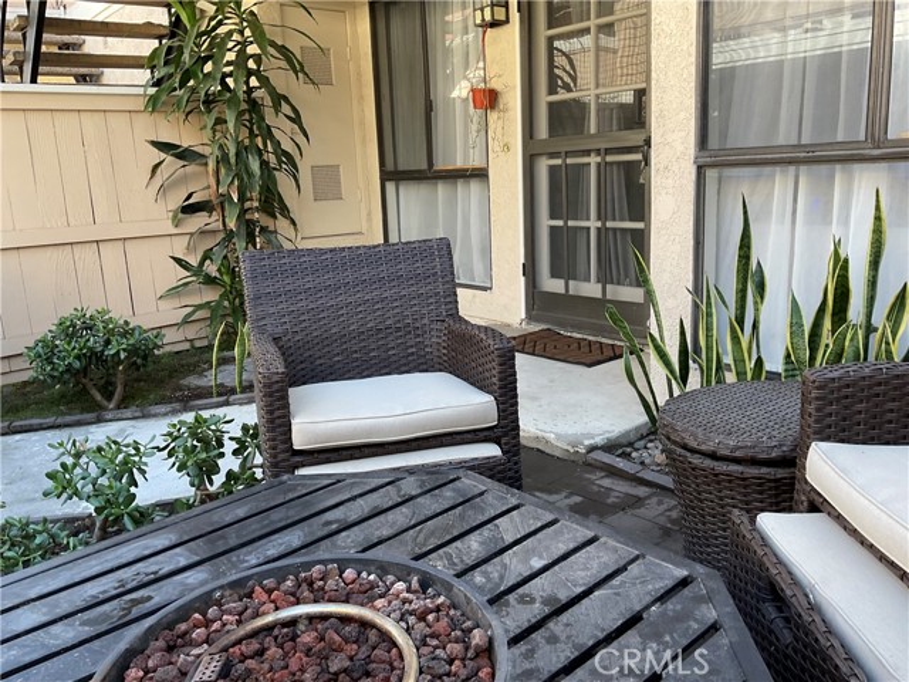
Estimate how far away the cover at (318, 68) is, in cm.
541.1
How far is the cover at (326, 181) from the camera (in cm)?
558.8
